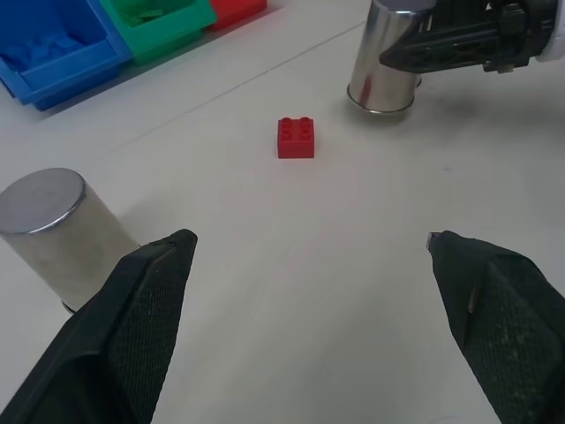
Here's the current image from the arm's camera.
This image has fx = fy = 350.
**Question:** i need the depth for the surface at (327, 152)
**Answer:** roughly 0.302 m

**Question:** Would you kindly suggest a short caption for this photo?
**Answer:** Red brick between two metal cylinders

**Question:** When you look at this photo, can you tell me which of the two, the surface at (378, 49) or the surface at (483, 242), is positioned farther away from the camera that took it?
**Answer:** the surface at (378, 49)

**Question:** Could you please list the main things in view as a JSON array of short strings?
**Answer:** ["red toy brick", "silver metal cylinder on the left", "silver metal cylinder at the top right", "blue bin", "green bin", "red bin", "black gripper fingers at the bottom", "dark robotic gripper at the top right", "white table"]

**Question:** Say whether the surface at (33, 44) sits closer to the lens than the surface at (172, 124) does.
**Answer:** no

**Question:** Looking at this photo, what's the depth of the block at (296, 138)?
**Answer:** roughly 0.291 m

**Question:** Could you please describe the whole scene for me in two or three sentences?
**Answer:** A red toy brick sits on a white tabletop between two shiny silver cylinders, with blue, green and red bins along the top left. A dark gripper reaches in from the top right, at the cylinder there. Two black textured gripper fingers frame the bottom of the view.

